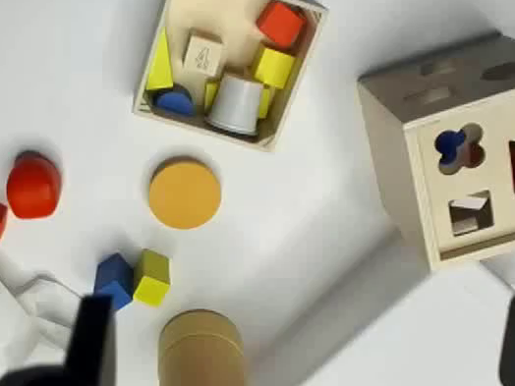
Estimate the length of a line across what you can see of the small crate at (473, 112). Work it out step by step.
Actual size ≈ 19.4 cm
Edges: (460, 44), (508, 249)
Size in the image = √((508 − 460)² + (249 − 44)²) = 211 px
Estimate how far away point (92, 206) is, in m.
0.734
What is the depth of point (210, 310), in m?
0.794
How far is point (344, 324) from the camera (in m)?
0.746
